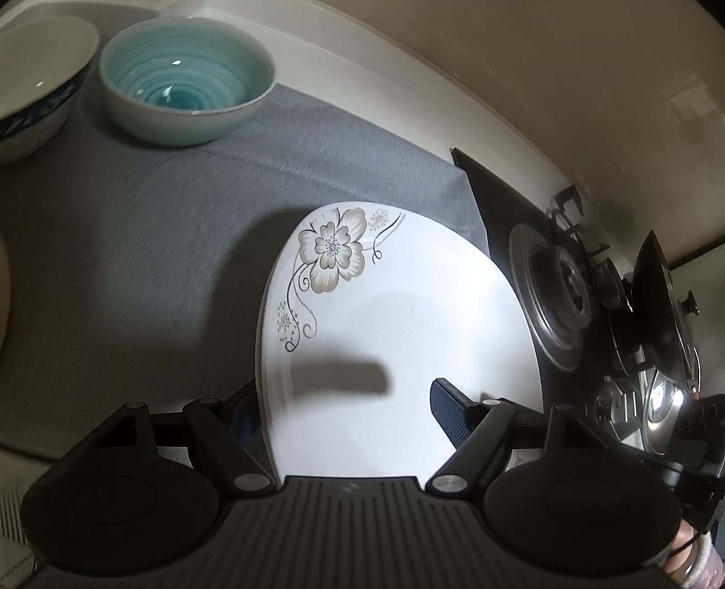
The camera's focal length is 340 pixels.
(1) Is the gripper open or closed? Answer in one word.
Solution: Open
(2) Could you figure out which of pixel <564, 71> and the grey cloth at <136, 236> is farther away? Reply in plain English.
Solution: Pixel <564, 71>, by depth.
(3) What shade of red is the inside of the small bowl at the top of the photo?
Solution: The inside of that bowl is turquoise, not red.
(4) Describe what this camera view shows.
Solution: A black gripper is reaching around a white plate with a floral design, above a grey surface. Bowls sit at the upper left, one of them turquoise inside. On the right are a stove burner and some dark and metal cookware, with part of a person's hand at the lower right edge.
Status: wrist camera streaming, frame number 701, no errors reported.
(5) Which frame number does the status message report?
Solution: Frame 701
